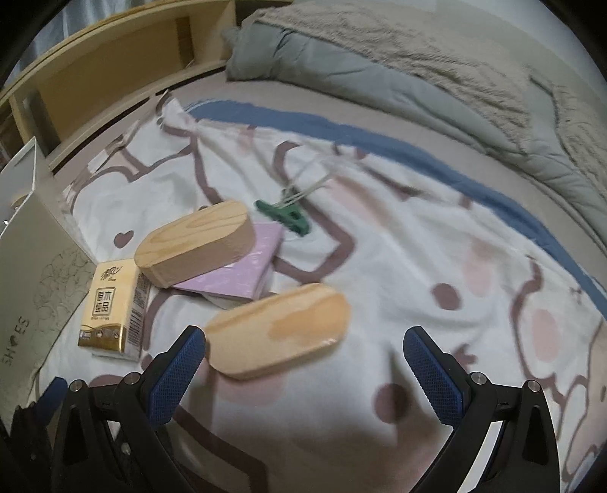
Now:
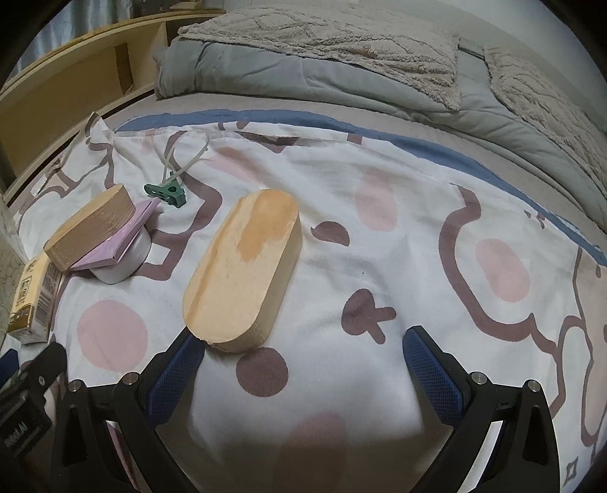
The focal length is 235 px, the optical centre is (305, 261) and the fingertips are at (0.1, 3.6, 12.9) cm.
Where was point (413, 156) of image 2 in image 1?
[505, 225]
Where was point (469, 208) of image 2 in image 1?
[534, 281]
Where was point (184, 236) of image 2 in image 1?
[317, 275]
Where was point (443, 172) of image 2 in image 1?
[522, 243]
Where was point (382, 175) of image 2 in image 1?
[484, 246]
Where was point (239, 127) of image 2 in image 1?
[358, 157]
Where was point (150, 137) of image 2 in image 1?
[247, 137]
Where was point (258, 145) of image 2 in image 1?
[382, 186]
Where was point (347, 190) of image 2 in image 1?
[459, 256]
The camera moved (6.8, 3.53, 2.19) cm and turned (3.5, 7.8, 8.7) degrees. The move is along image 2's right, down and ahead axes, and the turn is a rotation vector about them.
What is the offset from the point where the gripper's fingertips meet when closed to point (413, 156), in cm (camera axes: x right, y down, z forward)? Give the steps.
Same point in image 1: (505, 225)
Lens distortion: significant, but it mostly cancels in the depth
With the camera's turn undone = (505, 225) rotated by (-3.5, -7.8, -8.7) degrees = (448, 218)
Shift in y = 218 − 156 = 62 px
Pixels from centre = 218 − 261 = -43 px
Depth = (focal length × move down − pixels from centre × move ahead) ÷ shift = (235 × 3.53 − (-43) × 2.19) ÷ 62 = (829.55 − (-94.17)) ÷ 62 = 923.72 ÷ 62 = 14.9 cm
Right of the camera ≈ 8.1 cm
Down from the camera ≈ -7.8 cm
From the fingertips = (right, down, depth) − fingertips = (8.1, -7.8, 14.9) − (0.1, 3.6, 12.9) = (8.0, -11.4, 2.0) cm
Between the fingers? no
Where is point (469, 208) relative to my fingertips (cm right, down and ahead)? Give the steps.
Same point in image 1: (534, 281)
Lens distortion: too large to triangulate
Depth by eye ≈ 13.7 cm
Right of the camera ≈ 11.9 cm
Down from the camera ≈ -3.8 cm
From the fingertips = (right, down, depth) − fingertips = (11.9, -3.8, 13.7) − (0.1, 3.6, 12.9) = (11.8, -7.4, 0.8) cm
Between the fingers? no
